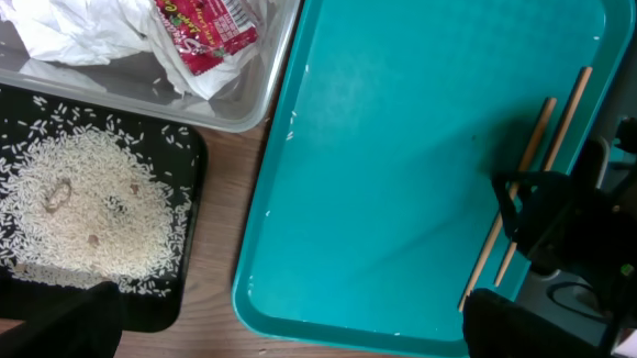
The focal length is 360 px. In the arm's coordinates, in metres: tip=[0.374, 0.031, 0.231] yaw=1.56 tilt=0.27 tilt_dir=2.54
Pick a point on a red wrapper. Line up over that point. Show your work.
Red wrapper: pixel (201, 17)
Spot straight below the gripper: (254, 154)
Gap right in the picture ≈ -0.038 m
Gap up in the picture ≈ 0.109 m
Picture right, in the arm's axes = (cos(yaw), sin(yaw)) = (cos(1.56), sin(1.56)) = (0.011, 1.000)
Picture up, in the arm's axes = (-sin(yaw), cos(yaw)) = (-1.000, 0.011)
Move = gap right · picture right + gap up · picture up = -0.038 · (0.011, 1.000) + 0.109 · (-1.000, 0.011) = (-0.109, -0.037) m
Target = tip + move = (0.374, 0.031) + (-0.109, -0.037) = (0.265, -0.006) m
Length of the move = √((-0.109)² + (-0.037)²) = 0.115 m
Lined up before moving (within 0.02 m)? 0.115 ≥ 0.02, so no
